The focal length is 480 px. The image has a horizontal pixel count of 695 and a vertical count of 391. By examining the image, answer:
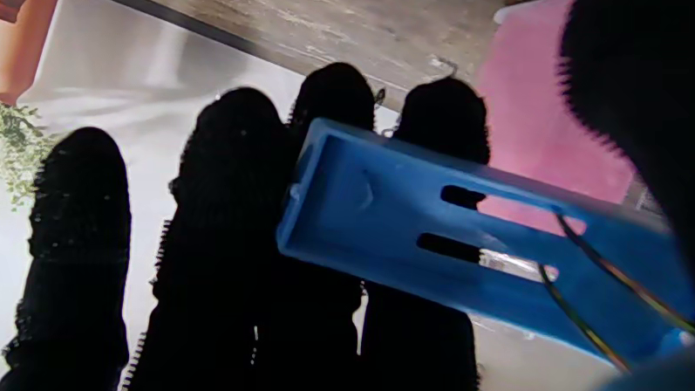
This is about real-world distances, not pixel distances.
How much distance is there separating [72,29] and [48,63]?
0.157 feet

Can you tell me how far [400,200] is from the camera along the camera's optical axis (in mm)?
91

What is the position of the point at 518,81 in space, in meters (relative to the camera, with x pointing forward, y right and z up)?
(0.207, 0.070, 0.047)

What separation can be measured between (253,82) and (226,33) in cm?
7.3

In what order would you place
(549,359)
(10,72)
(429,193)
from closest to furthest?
1. (429,193)
2. (10,72)
3. (549,359)

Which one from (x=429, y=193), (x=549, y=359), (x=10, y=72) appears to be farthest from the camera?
(x=549, y=359)

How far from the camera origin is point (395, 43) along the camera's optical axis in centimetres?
33.8

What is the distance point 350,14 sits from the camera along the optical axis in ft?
1.006

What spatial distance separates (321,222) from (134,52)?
536mm

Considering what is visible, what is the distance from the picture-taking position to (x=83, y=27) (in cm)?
50.4

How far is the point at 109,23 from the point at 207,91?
136 millimetres

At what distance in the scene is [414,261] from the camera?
0.308 ft

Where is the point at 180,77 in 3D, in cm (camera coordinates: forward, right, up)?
(56.1, -20.7, 14.6)

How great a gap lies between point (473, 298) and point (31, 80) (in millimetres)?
569

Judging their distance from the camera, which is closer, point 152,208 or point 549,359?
point 152,208

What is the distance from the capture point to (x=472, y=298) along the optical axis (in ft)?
0.308

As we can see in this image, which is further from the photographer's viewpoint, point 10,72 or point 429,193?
point 10,72

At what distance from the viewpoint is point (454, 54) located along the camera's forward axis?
325 mm

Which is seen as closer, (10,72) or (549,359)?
(10,72)

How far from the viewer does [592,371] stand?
90.7cm

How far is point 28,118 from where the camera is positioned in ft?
1.631

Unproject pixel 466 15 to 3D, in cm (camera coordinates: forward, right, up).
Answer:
(25.2, 6.0, 9.3)

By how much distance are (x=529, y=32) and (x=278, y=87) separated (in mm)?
441
